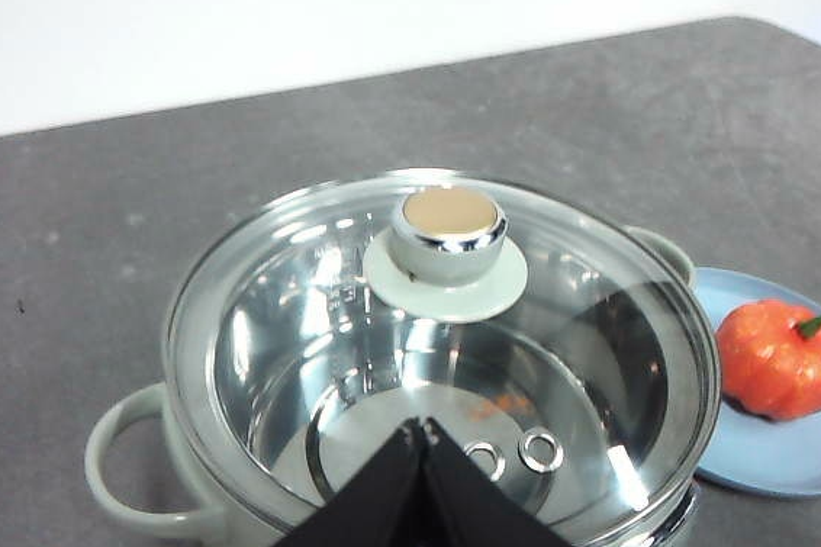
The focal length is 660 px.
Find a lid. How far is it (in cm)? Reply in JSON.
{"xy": [578, 393], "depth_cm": 36.3}
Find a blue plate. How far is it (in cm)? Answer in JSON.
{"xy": [813, 454], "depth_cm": 41.7}
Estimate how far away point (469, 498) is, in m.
0.096
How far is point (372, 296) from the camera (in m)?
0.279
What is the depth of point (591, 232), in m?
0.359
